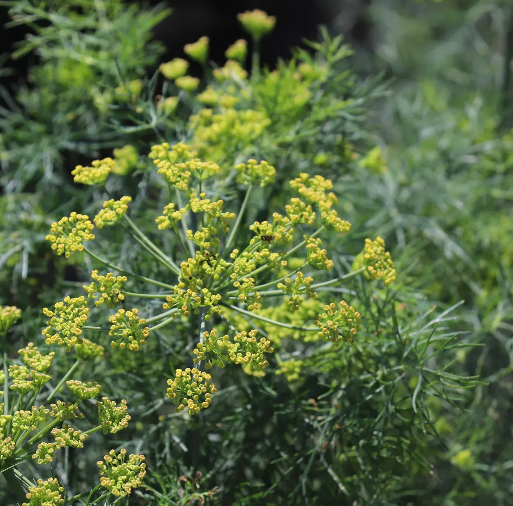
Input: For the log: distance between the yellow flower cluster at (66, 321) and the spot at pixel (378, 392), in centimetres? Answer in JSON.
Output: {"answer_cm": 14.9}
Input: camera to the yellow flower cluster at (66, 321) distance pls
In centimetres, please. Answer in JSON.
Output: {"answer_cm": 32.2}
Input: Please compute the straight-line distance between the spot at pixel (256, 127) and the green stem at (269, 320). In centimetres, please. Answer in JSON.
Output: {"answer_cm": 12.0}
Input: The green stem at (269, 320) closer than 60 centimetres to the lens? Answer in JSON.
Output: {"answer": true}
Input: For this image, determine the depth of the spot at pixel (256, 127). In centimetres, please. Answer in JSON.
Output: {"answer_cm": 41.2}
